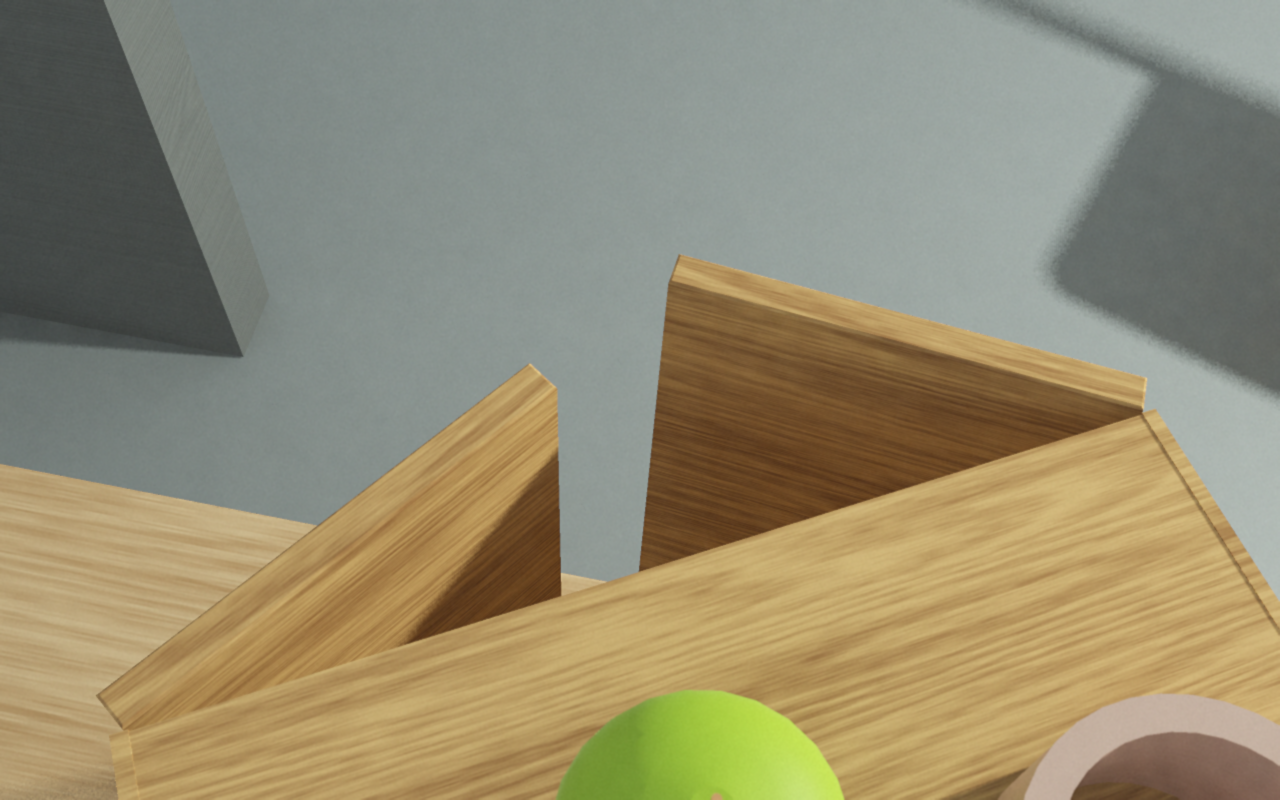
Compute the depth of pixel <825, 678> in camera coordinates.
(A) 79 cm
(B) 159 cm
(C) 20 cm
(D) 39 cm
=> (D) 39 cm
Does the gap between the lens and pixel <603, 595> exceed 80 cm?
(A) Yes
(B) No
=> (B) No
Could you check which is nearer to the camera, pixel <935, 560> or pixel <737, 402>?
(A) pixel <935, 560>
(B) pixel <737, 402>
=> (A) pixel <935, 560>
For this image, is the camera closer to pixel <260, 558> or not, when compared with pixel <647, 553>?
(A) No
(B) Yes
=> (A) No
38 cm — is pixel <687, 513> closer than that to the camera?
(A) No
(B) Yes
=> (A) No
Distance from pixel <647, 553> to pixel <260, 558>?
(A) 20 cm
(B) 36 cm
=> (B) 36 cm
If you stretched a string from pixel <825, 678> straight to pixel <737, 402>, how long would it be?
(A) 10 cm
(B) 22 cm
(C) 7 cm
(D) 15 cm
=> (D) 15 cm
